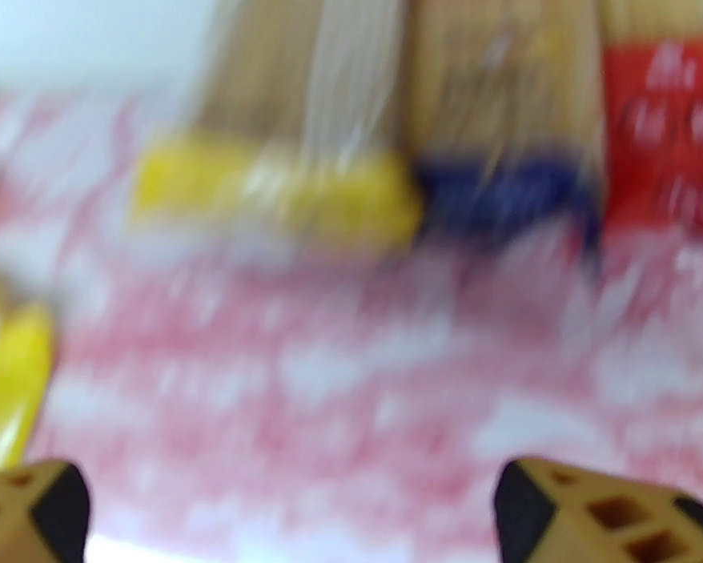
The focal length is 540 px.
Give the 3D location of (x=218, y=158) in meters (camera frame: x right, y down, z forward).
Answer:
(-0.037, -0.034, 0.145)

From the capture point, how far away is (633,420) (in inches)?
9.24

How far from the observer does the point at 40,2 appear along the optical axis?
190mm

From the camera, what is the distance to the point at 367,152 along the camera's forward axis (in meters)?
0.14

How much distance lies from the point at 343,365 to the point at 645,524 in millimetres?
177

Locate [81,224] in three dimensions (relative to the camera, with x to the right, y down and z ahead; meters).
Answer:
(-0.134, -0.027, 0.242)

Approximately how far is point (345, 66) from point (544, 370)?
0.547 ft

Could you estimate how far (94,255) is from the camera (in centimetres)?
24.0

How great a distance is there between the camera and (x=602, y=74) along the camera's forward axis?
0.15 meters

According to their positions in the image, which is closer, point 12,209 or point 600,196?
point 600,196

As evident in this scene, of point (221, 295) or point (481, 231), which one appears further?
point (221, 295)

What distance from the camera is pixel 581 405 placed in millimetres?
235

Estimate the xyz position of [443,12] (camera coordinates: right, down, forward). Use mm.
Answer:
(33, -89, 161)

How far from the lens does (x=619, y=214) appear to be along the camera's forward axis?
0.15 meters

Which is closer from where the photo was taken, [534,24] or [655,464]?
[534,24]

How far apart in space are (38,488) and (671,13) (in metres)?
0.23

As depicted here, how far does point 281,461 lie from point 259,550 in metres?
0.05

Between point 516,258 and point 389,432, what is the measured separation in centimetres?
9.9

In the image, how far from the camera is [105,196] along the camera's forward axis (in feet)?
0.80

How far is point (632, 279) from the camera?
24.5cm

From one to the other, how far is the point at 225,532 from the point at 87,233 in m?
0.16
